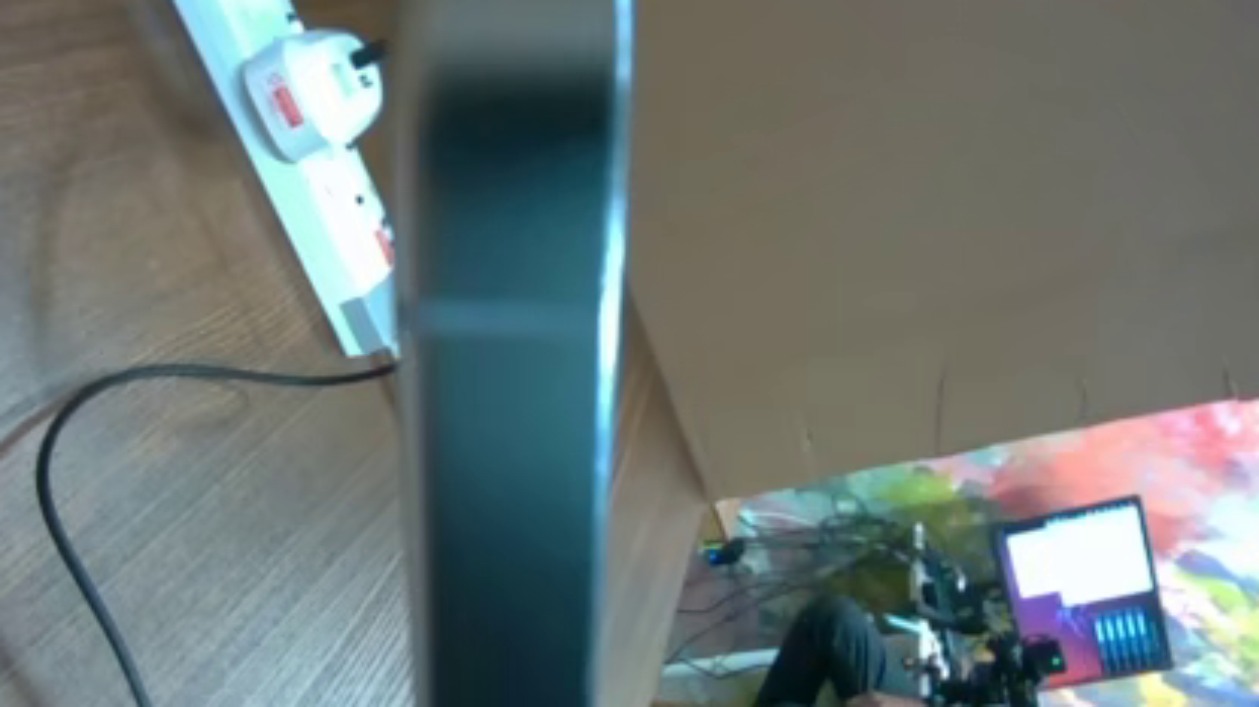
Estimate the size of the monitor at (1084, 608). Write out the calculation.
Real size: about 41.5 cm
Edges: (1065, 510), (1098, 676)
Size in the image = sqrt((1098 - 1065)^2 + (676 - 510)^2) = 169 px
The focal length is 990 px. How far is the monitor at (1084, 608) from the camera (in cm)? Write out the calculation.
Depth = focal length * real size / size in the image = 990 * 41.5 / 169 = 243.1 cm
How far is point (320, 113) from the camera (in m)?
0.43
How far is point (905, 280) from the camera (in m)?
0.79
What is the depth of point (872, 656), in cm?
182.6
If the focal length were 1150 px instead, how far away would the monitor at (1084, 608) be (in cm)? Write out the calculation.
Depth = focal length * real size / size in the image = 1150 * 41.5 / 169 = 282.4 cm
